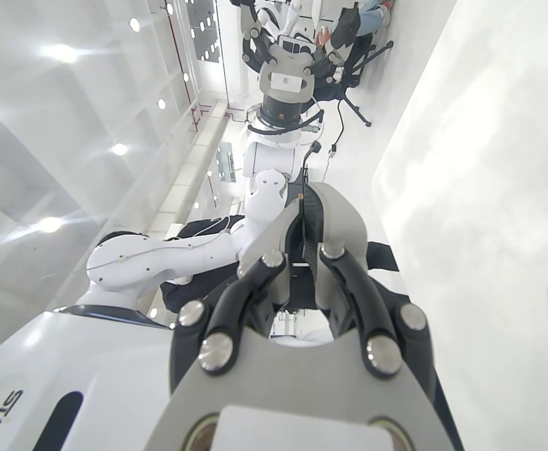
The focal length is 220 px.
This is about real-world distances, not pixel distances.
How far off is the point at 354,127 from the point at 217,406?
2.902 m

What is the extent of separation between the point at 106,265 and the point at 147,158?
5.026m

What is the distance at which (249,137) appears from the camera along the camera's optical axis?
0.338 metres

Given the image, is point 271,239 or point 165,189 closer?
point 271,239

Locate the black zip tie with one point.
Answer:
(306,176)

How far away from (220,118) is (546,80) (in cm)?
630.0

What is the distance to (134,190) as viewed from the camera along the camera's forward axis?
4.571 meters

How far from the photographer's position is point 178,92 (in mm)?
5143

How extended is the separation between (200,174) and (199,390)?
18.726 ft

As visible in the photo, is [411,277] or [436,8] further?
[436,8]

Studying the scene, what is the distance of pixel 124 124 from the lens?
4.103 meters

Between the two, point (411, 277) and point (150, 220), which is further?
point (150, 220)

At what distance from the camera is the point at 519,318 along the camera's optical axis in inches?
8.09

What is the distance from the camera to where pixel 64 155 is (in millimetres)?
3497

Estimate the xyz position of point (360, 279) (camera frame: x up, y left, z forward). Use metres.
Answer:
(-0.018, -0.030, 0.075)

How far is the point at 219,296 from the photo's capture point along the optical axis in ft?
0.278

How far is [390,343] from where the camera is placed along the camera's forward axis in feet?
0.193

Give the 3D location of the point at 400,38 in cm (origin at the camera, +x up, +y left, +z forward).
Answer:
(153.4, -102.7, 148.7)
